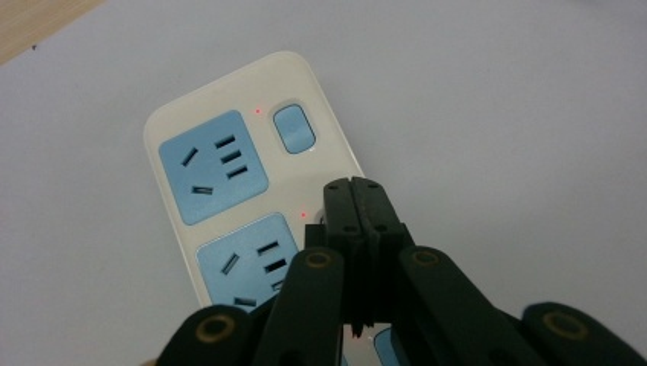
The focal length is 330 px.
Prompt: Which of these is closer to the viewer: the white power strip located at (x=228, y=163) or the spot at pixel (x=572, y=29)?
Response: the white power strip located at (x=228, y=163)

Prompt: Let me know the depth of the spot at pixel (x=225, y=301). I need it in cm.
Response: 11.2 cm

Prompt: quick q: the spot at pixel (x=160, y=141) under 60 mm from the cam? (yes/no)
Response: no

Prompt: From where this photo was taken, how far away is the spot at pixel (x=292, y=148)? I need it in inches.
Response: 4.7 in

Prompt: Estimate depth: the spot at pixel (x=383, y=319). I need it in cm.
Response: 8.0 cm

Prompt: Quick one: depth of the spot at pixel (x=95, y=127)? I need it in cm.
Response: 16.4 cm

